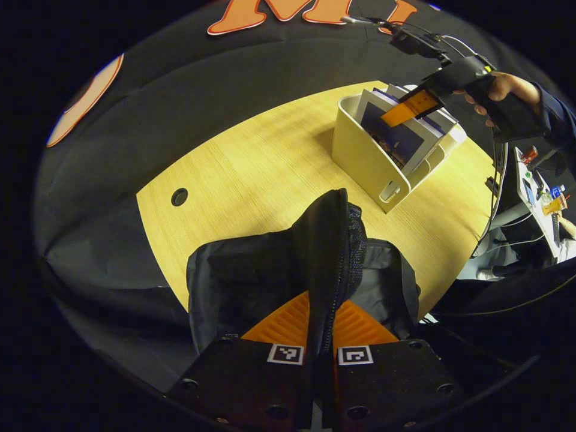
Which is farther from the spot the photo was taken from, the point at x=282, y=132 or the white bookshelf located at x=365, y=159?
the point at x=282, y=132
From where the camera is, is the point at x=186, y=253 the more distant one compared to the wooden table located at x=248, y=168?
no
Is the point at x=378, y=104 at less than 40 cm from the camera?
yes
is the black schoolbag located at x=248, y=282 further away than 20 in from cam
no
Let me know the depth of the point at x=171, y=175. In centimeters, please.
around 50.9 cm
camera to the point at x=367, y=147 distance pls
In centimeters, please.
around 31.7 cm
